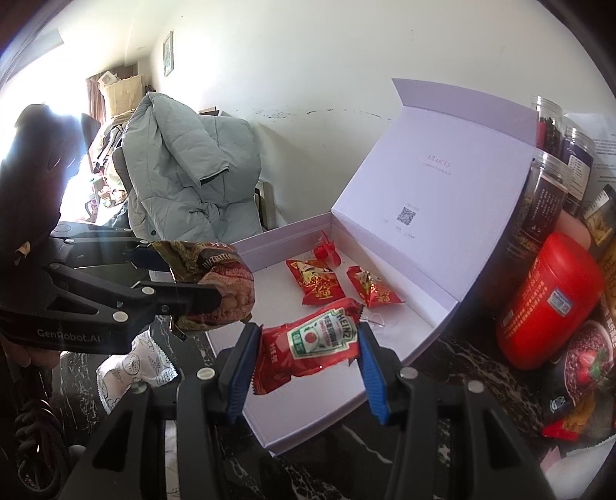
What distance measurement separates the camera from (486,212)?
198 mm

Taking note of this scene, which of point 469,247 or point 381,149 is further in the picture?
point 381,149

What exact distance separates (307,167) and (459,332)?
59.6 centimetres

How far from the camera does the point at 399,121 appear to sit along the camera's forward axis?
297mm

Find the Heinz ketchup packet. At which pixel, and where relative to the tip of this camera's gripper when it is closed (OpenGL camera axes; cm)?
(312, 344), offset (0.2, -0.1, 2.0)

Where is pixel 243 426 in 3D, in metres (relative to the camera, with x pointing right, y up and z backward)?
(-0.056, -0.144, -0.173)

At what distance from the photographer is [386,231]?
0.922 feet

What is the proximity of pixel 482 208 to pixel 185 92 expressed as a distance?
1.732 metres

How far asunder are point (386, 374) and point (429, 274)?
7.58 inches

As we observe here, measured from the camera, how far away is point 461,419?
0.054 meters

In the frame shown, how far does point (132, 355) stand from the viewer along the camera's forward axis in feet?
0.582

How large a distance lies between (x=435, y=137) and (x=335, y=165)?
35.7cm

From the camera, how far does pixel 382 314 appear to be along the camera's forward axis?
268 mm

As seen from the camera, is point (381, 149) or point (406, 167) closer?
point (406, 167)

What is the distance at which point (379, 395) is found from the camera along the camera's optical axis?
7.4 centimetres

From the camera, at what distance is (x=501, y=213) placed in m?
0.186

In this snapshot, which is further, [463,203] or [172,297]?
[463,203]

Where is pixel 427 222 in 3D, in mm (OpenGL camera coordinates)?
(141, 51, -246)
